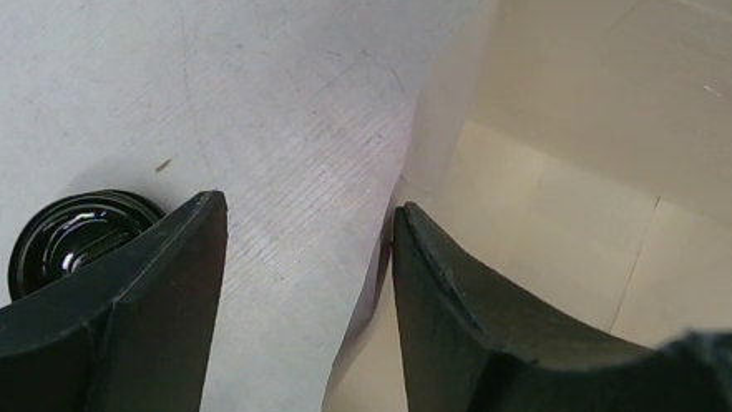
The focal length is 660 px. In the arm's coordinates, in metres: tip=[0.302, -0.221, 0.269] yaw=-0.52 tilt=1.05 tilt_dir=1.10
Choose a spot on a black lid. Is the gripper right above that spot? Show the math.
Black lid: pixel (75, 230)
Spot straight below the gripper: (359, 231)
Gap right in the picture: about -0.160 m
Gap up in the picture: about -0.003 m
Picture right, in the arm's axes = (cos(yaw), sin(yaw)) = (cos(-0.52), sin(-0.52)) = (0.868, -0.497)
Picture up, in the arm's axes = (-sin(yaw), cos(yaw)) = (0.497, 0.868)
Move = gap right * picture right + gap up * picture up = -0.160 * (0.868, -0.497) + (-0.003) * (0.497, 0.868) = (-0.140, 0.077) m
New position = tip + move = (0.302, -0.221) + (-0.140, 0.077) = (0.162, -0.144) m
Distance to move = sqrt((-0.140)^2 + 0.077^2) = 0.160 m
Lined up (within 0.02 m)? 0.160 >= 0.02, so no
